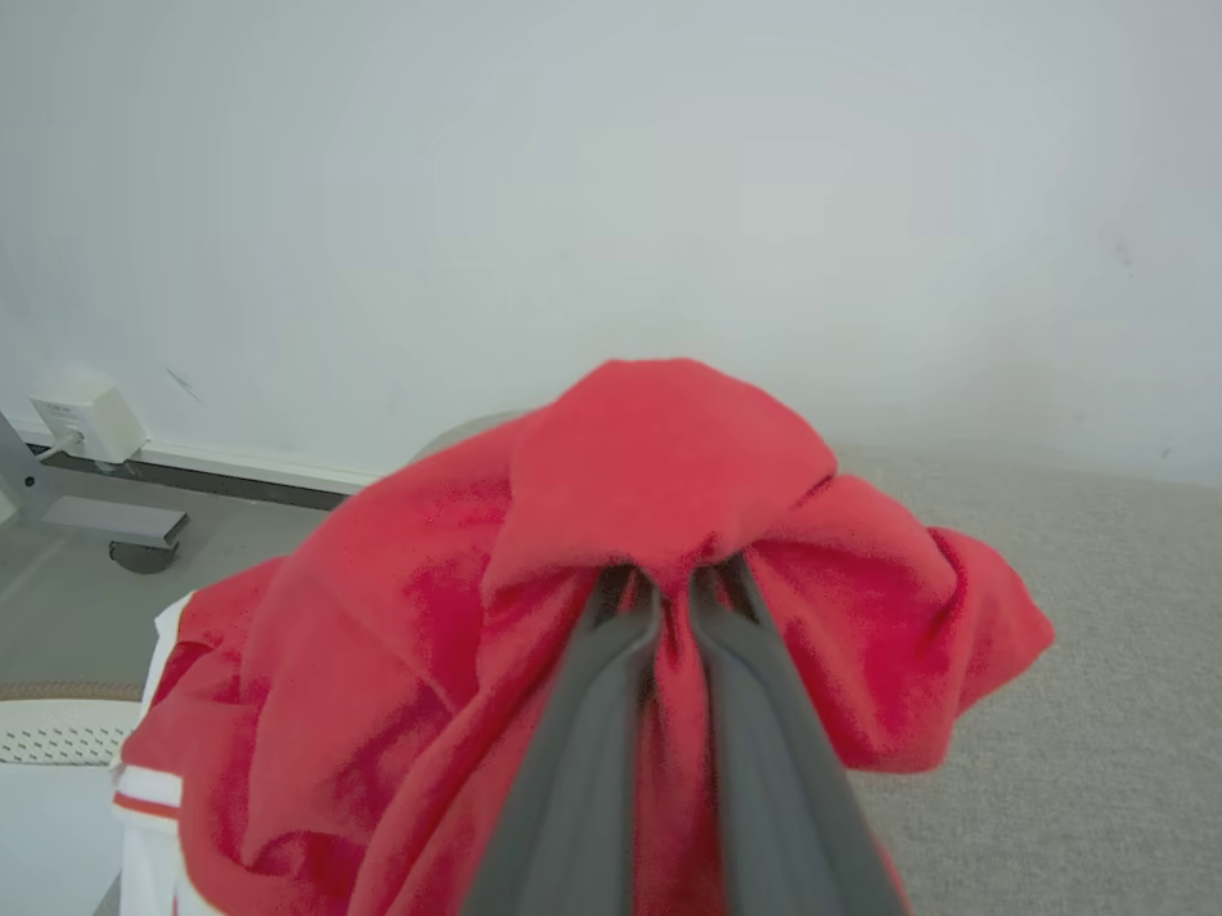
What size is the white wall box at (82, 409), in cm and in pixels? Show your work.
Physical size: about 12.4 cm
Edge pixels: (58, 370), (116, 464)
Apparent size = sqrt((116 - 58)^2 + (464 - 370)^2) = 110 px
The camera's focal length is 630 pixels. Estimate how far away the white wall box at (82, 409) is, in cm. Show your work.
Distance from the camera = focal length * physical size / apparent size = 630 * 12.4 / 110 = 71.0 cm
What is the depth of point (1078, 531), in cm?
31.1
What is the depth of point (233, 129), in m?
0.485
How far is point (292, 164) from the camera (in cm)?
49.6
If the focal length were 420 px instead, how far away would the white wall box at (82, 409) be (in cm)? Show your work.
Distance from the camera = focal length * physical size / apparent size = 420 * 12.4 / 110 = 47.3 cm
